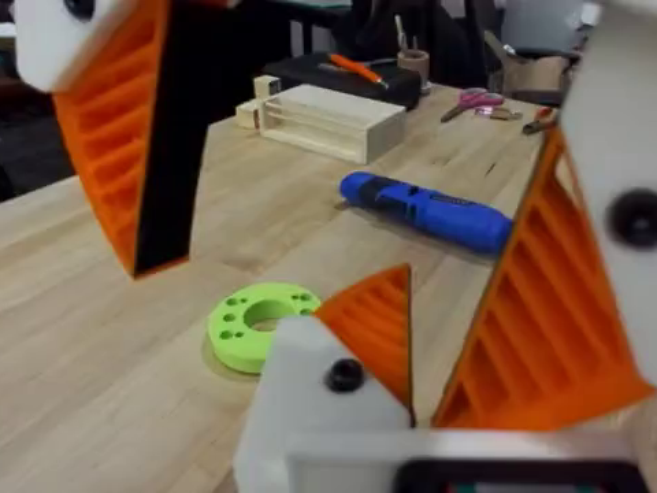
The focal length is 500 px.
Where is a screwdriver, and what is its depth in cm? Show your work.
Location: (427, 212)
Opposite edges: (416, 229), (431, 190)
Apparent size = √((431 − 416)² + (229 − 190)²) = 42 px
Actual size ≈ 4.5 cm
Distance = focal length × actual size / apparent size = 500 × 4.5 / 42 = 53.6 cm
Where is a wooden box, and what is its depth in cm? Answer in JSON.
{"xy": [327, 121], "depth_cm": 70.1}
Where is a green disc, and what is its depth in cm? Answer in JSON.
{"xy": [260, 321], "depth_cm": 40.5}
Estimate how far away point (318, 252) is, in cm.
49.7
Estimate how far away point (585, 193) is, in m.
0.099
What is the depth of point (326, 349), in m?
0.120
